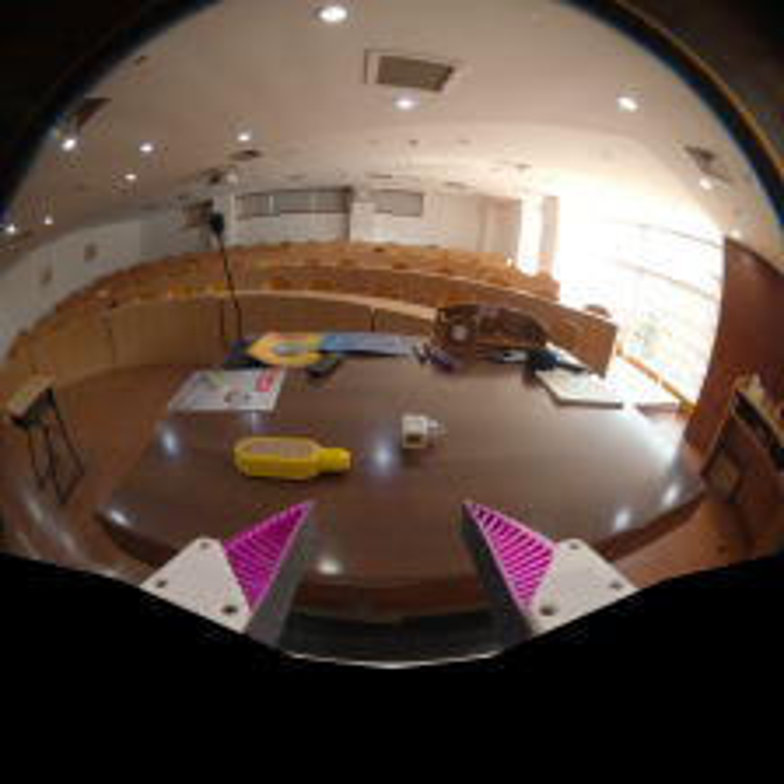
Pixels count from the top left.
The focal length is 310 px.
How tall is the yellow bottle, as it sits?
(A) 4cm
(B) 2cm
A
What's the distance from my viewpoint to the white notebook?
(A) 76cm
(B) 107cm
A
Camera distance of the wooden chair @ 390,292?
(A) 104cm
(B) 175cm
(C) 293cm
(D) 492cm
C
